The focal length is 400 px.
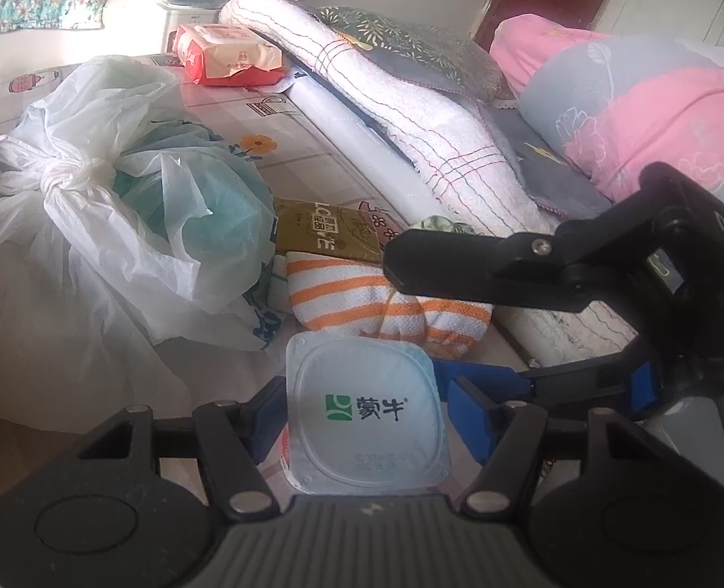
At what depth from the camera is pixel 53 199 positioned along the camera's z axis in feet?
0.394

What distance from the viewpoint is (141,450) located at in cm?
7.0

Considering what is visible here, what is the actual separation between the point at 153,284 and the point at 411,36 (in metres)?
0.565

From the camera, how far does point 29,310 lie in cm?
11.8

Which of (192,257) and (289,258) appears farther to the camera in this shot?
(289,258)

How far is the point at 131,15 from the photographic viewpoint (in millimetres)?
1263

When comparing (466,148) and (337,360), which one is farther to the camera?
(466,148)

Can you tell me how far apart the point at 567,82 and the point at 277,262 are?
56.1 centimetres

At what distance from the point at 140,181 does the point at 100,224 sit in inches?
1.37

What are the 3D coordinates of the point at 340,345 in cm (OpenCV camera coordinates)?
(-0.8, 1.9, 14.7)

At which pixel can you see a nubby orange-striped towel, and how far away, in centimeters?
[383,301], 21.9 centimeters

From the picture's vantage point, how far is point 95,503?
0.051m

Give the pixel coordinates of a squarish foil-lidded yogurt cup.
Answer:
[369,417]

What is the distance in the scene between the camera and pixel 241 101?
1.383 ft

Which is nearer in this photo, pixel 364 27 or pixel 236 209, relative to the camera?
pixel 236 209

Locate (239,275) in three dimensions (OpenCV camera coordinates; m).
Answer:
(-0.054, -0.008, 0.171)

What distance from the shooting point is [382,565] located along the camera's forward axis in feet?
0.151

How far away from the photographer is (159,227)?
157 mm

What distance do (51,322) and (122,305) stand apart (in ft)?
0.105
